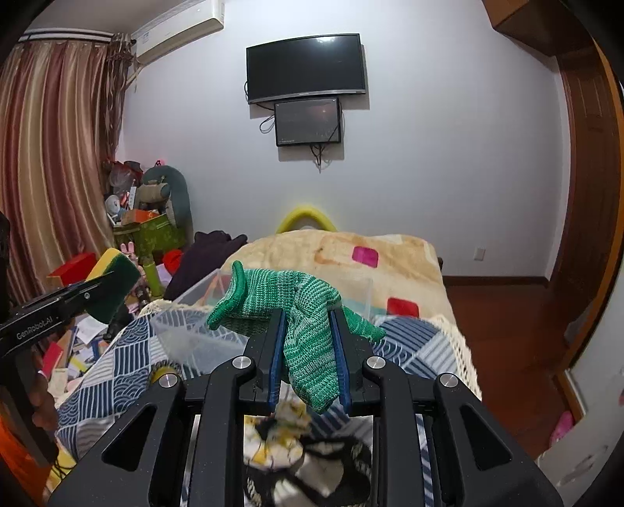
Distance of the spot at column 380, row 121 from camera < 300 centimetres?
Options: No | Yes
Yes
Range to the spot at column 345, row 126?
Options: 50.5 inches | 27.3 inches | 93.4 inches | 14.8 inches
50.5 inches
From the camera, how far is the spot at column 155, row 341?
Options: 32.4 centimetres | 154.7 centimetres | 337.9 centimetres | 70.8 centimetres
32.4 centimetres
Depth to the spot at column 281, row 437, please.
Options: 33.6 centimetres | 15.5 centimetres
15.5 centimetres
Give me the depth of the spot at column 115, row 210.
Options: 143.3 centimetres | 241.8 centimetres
143.3 centimetres
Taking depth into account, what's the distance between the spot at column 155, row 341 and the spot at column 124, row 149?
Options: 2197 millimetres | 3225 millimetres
2197 millimetres
